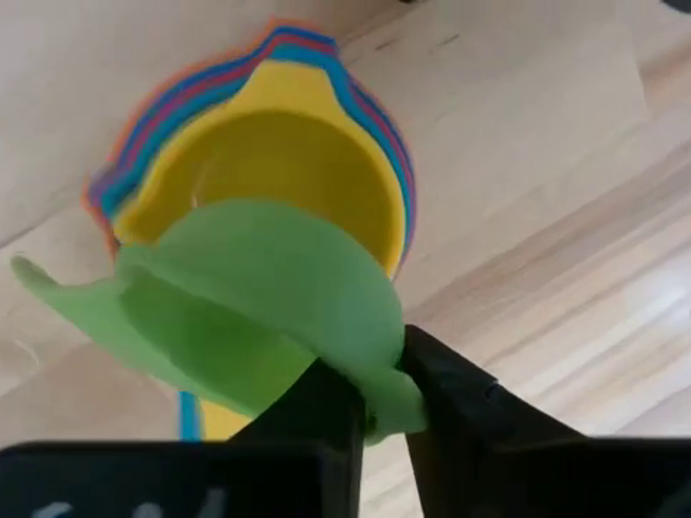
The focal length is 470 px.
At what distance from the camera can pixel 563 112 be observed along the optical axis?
0.634ft

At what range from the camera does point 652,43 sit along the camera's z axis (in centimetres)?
19.1

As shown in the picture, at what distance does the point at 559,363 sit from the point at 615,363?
0.035m

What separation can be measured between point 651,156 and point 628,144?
1.4 centimetres

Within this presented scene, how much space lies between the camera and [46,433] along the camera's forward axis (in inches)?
7.57

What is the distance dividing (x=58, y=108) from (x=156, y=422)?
5.19 inches

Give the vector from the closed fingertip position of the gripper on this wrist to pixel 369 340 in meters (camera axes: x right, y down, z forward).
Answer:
(-0.004, -0.004, -0.019)

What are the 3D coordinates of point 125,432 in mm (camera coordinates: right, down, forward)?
(-96, 76, 200)

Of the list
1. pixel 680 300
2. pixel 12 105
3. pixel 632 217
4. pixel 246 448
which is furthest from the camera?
pixel 680 300

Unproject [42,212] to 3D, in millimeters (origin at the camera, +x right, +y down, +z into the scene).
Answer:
(-108, -17, 163)

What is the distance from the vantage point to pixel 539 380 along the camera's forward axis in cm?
24.1

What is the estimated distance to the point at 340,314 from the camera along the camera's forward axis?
90 mm

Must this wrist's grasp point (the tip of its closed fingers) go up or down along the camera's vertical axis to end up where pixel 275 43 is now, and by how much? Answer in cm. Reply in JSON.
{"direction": "up", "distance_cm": 9.4}

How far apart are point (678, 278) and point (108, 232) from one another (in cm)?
26.7

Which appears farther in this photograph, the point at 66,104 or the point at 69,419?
the point at 69,419

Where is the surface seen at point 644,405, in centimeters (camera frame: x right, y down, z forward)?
(17.0, 8.3, 26.5)

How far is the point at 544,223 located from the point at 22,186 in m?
0.208

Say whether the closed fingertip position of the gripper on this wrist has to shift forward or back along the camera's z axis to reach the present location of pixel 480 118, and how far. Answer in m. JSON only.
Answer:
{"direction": "forward", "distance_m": 0.077}

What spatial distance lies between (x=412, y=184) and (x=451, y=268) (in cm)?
4.3

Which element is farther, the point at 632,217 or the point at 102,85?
the point at 632,217

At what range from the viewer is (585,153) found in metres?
0.202

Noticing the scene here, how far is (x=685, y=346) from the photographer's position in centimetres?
25.6

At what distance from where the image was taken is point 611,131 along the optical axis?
0.201m

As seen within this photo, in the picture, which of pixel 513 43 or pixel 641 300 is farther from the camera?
pixel 641 300

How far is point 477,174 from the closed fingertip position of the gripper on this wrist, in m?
0.111

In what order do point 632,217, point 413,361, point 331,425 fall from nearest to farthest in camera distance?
1. point 331,425
2. point 413,361
3. point 632,217

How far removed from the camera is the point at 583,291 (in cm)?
22.7
